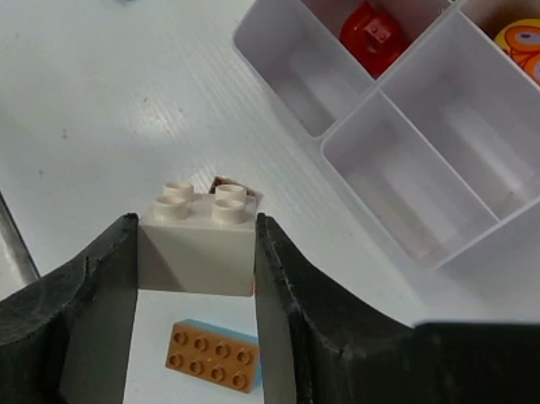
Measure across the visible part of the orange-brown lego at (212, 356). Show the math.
Real size ≈ 3.2 cm
Opposite edges: (206, 378), (220, 333)
Apparent size = √((220 − 206)² + (378 − 333)²) = 47 px
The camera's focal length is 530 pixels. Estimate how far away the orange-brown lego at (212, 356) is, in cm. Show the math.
Depth = focal length × real size ÷ apparent size = 530 × 3.2 ÷ 47 = 36.1 cm
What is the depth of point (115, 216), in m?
0.440
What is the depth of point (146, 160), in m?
0.437
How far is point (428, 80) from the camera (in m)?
0.343
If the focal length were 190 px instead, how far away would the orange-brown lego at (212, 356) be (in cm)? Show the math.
Depth = focal length × real size ÷ apparent size = 190 × 3.2 ÷ 47 = 12.9 cm
